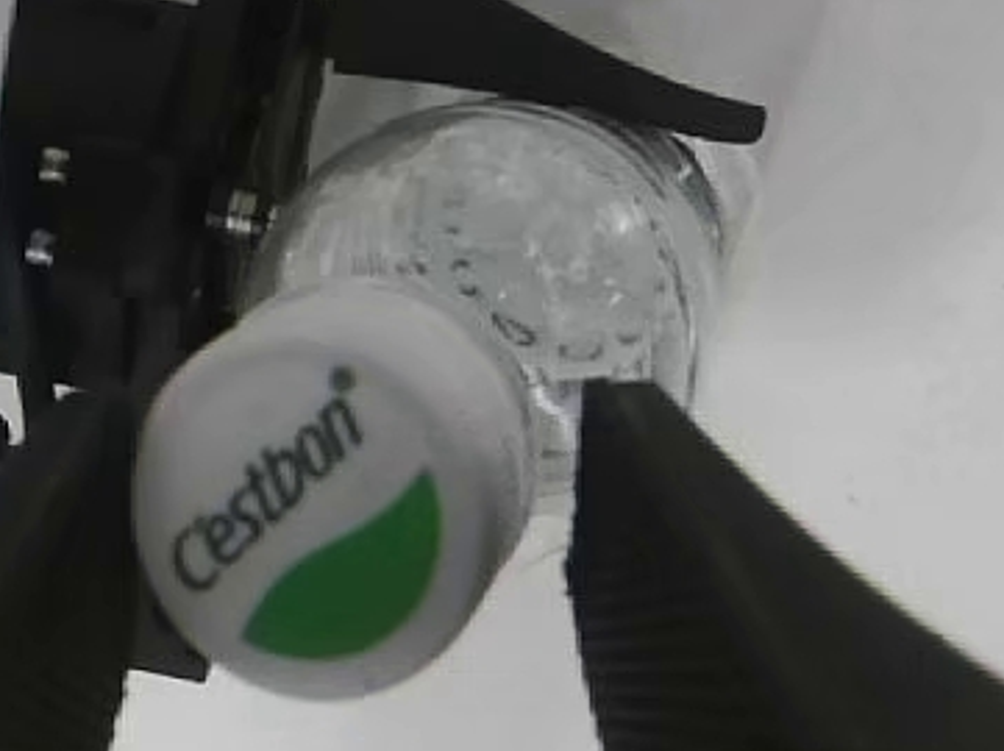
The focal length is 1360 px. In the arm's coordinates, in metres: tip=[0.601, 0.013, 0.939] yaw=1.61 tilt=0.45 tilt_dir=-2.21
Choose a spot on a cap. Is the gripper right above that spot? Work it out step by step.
Cap: pixel (324, 521)
Spot straight below the gripper: (358, 489)
Gap right in the image ~ 0.002 m
Gap up in the image ~ 0.004 m
Image right, in the arm's axes = (cos(yaw), sin(yaw)) = (cos(1.61), sin(1.61)) = (-0.039, 0.999)
Image up, in the arm's axes = (-sin(yaw), cos(yaw)) = (-0.999, -0.039)
Move = gap right * image right + gap up * image up = 0.002 * (-0.039, 0.999) + 0.004 * (-0.999, -0.039) = (-0.004, 0.002) m
New position = tip + move = (0.601, 0.013) + (-0.004, 0.002) = (0.597, 0.015) m
Distance to move = sqrt((-0.004)**2 + 0.002**2) = 0.004 m
Lined up (within 0.02 m)? 0.004 < 0.02, so yes
